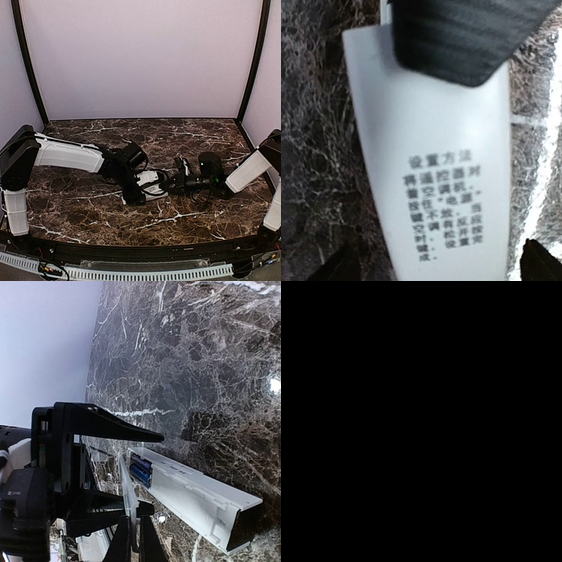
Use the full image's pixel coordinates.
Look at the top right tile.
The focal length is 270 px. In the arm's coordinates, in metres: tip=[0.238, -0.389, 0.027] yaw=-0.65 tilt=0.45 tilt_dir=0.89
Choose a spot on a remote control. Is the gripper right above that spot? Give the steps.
Remote control: pixel (441, 184)
Where the gripper would land: (440, 241)
Gap right in the image ≈ 0.000 m
Gap up in the image ≈ 0.039 m
Image right, in the arm's axes = (cos(yaw), sin(yaw)) = (cos(-0.65), sin(-0.65)) = (0.796, -0.605)
Image up, in the arm's axes = (-sin(yaw), cos(yaw)) = (0.605, 0.796)
Move = gap right * image right + gap up * image up = 0.000 * (0.796, -0.605) + 0.039 * (0.605, 0.796) = (0.024, 0.031) m
New position = tip + move = (0.238, -0.389) + (0.024, 0.031) = (0.262, -0.358) m
Length of the move = sqrt(0.024^2 + 0.031^2) = 0.039 m
Lined up (within 0.02 m)? 0.039 >= 0.02, so no
